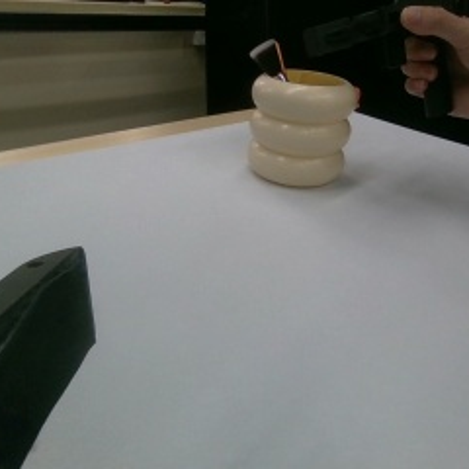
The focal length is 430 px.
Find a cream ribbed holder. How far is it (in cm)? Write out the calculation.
Location: (301, 129)
Endpoints: (250, 125), (350, 131)
Span in the image = √((350 − 250)² + (131 − 125)²) = 100 px
Actual span ≈ 9.7 cm
Distance from the camera = focal length × actual span / span in the image = 430 × 9.7 / 100 = 41.7 cm
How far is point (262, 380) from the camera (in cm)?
21.7
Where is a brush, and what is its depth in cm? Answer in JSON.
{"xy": [266, 53], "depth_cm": 40.6}
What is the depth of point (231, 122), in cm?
66.8
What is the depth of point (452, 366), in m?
0.235
